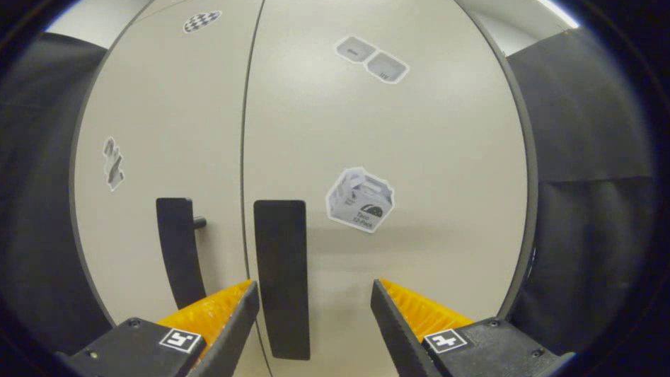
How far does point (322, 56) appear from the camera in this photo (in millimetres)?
155

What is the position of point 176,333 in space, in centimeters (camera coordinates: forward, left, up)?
(5.6, 6.2, -6.6)

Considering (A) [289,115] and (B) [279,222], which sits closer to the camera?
(B) [279,222]

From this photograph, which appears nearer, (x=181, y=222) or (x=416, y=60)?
(x=181, y=222)

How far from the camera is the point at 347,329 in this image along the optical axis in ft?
0.53

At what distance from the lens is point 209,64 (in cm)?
15.1

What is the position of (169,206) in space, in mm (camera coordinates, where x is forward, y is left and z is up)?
(119, 107, -12)

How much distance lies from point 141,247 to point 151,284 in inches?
1.79

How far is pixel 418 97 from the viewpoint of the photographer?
160mm

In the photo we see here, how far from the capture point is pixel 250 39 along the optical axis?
15.3cm

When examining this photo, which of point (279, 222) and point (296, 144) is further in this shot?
point (296, 144)

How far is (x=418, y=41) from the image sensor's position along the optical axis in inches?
6.29

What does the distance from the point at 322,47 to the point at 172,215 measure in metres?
0.18

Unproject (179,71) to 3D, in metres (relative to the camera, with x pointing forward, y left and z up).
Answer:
(0.149, 0.141, 0.129)

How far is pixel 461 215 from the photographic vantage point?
6.46 inches

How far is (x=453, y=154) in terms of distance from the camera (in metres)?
0.16

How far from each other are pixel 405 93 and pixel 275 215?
0.14 m

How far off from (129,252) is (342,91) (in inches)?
10.18

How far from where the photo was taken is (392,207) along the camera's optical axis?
0.16 m

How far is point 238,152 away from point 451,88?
0.608 feet

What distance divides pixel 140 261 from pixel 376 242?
22.1cm
